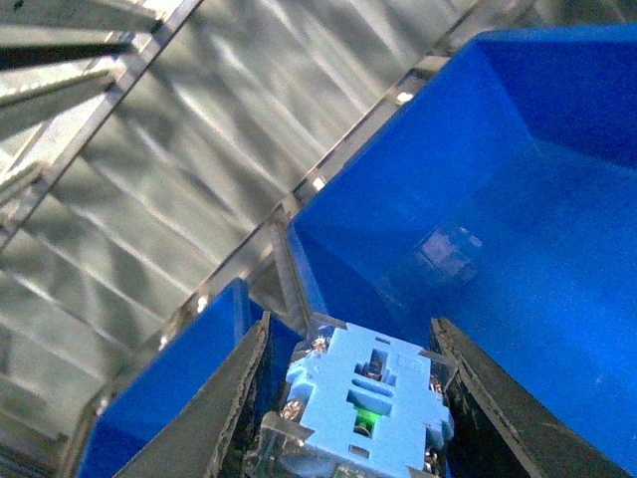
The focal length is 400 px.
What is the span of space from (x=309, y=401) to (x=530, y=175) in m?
0.583

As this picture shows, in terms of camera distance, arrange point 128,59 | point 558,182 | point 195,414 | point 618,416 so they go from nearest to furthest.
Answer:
point 195,414
point 618,416
point 558,182
point 128,59

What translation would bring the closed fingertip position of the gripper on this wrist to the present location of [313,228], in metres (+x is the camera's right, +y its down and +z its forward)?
(-0.017, -0.047, 0.515)

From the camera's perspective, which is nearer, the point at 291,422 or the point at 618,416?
the point at 291,422

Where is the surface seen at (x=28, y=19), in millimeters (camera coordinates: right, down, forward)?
(-262, -203, 356)

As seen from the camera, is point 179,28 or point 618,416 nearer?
point 618,416

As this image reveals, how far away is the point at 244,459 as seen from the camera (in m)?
0.073

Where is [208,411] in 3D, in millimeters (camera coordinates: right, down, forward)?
(-19, 28, 66)

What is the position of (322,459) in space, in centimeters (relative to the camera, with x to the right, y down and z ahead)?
(0.1, 3.6, 6.5)

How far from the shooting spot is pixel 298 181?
4.294ft

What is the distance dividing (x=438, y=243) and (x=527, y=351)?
232 mm

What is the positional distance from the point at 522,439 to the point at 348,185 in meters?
0.551

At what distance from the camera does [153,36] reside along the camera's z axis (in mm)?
1013

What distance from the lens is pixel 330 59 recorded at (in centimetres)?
118.1

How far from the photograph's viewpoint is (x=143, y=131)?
118.7 centimetres

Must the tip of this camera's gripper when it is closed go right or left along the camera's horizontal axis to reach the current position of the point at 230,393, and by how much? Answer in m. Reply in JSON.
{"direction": "left", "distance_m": 0.024}

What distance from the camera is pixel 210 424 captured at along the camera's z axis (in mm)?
64

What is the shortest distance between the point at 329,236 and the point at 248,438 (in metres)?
0.550

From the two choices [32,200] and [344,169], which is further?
[32,200]

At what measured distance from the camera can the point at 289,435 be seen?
0.066 metres

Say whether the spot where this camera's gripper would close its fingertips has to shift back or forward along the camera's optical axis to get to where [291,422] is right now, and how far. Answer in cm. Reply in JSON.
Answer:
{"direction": "back", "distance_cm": 3.2}

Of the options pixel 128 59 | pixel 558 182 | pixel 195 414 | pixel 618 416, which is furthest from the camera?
pixel 128 59

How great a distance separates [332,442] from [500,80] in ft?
1.992

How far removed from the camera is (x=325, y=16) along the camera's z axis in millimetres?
1135

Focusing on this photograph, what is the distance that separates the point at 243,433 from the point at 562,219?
512 millimetres

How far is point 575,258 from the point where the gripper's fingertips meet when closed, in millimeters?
431

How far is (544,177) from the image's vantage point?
53.4cm
